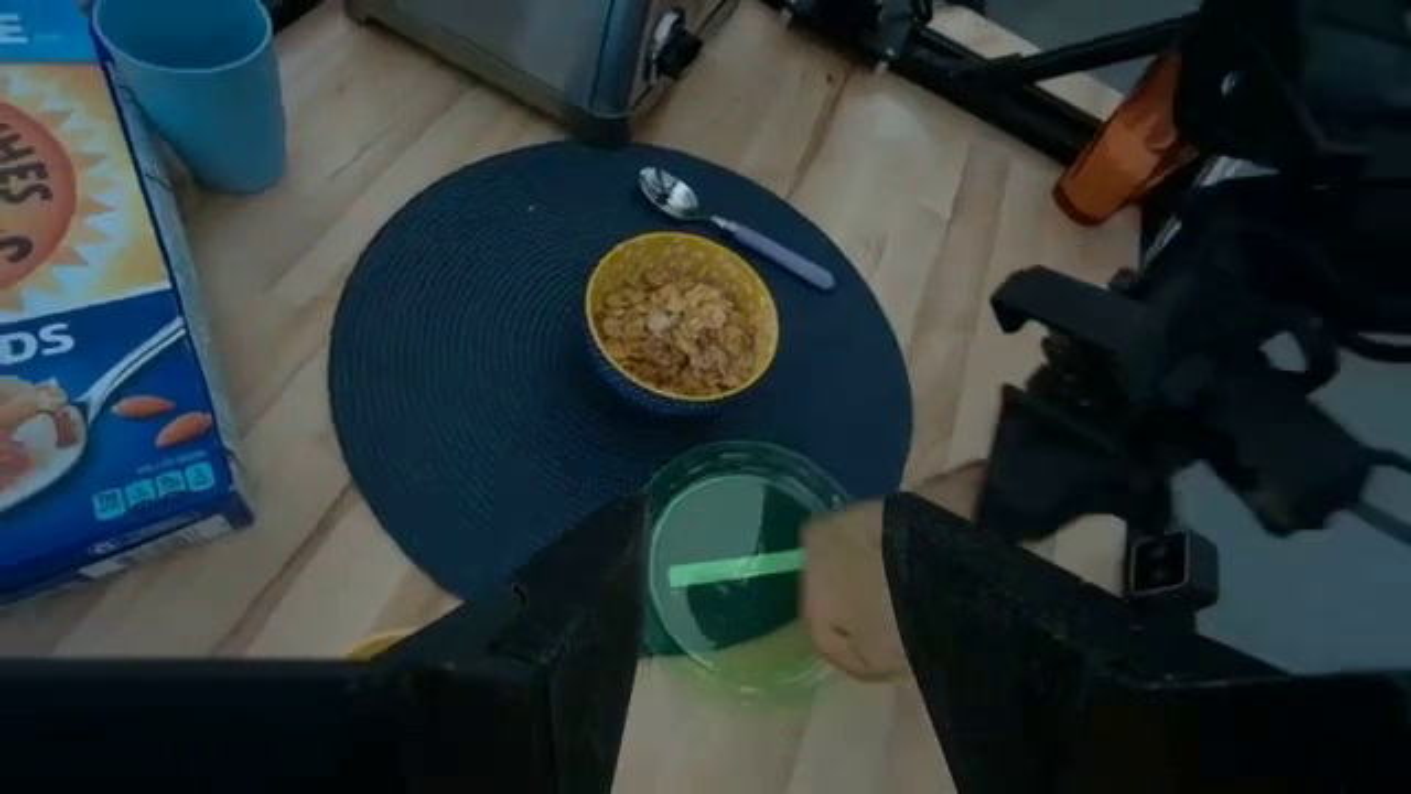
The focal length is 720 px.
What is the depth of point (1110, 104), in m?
0.808
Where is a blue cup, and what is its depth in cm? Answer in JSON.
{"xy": [188, 47], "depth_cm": 40.8}
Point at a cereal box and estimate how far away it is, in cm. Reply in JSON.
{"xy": [120, 470], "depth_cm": 31.4}
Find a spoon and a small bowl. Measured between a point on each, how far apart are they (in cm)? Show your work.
Spoon: at (669, 190), depth ≈ 53.7 cm
Small bowl: at (677, 252), depth ≈ 46.5 cm
Difference across the image ≈ 6.3 cm
Depth difference = 53.7 - 46.5 = 7.2 cm
Straight-line distance = sqrt(difference across the image^2 + depth difference^2) = sqrt(6.3^2 + 7.2^2) = 9.6 cm
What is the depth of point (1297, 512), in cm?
26.2
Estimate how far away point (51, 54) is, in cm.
38.4
